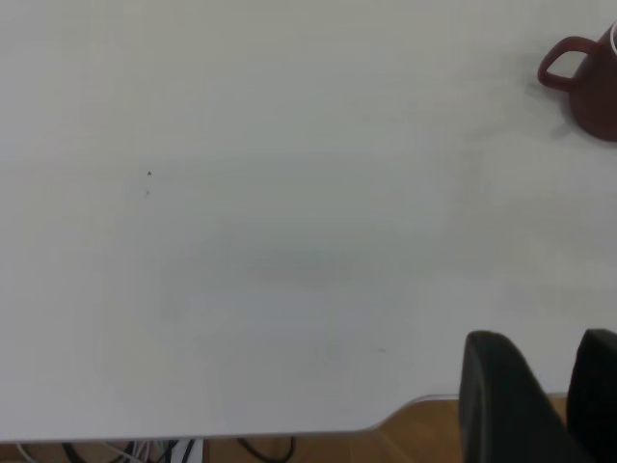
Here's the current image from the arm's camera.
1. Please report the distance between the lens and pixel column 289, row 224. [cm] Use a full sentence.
Looking through the camera, pixel column 289, row 224 is about 53.6 cm away.
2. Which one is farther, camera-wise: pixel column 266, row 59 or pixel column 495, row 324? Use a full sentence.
Seen from the camera, of pixel column 266, row 59 and pixel column 495, row 324 the further one is pixel column 266, row 59.
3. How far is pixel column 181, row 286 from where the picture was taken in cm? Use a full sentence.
From the lens, pixel column 181, row 286 is about 51.1 cm away.
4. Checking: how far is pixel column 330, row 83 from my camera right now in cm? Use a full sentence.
Pixel column 330, row 83 has a depth from the camera of 60.7 cm.
